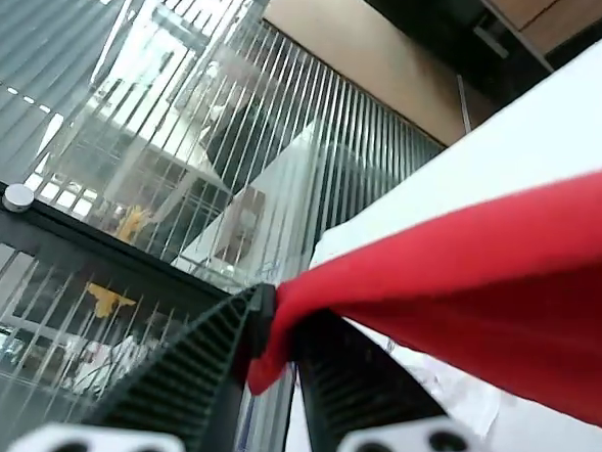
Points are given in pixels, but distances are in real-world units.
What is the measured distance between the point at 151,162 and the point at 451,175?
63.4 cm

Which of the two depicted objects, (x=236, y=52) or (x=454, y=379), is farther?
(x=236, y=52)

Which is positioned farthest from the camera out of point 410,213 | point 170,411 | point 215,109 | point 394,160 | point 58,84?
point 394,160

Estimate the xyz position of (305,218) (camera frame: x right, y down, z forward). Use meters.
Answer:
(0.010, -0.019, 1.146)

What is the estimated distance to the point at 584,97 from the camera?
486 mm

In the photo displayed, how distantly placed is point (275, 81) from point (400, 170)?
49.0cm

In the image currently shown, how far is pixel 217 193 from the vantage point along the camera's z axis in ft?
3.438

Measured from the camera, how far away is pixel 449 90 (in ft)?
6.428

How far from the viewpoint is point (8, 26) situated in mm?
866

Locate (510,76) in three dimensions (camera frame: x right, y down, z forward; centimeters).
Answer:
(84.4, -60.3, 186.5)

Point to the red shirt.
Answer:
(464, 283)

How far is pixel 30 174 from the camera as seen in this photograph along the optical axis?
77.5 cm

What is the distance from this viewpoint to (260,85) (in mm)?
1324

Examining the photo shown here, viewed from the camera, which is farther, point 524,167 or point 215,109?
point 215,109

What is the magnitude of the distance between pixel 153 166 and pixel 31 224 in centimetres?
32.5

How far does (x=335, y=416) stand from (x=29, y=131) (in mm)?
882

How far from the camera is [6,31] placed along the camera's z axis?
85.6 cm

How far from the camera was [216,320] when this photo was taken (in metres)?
0.110
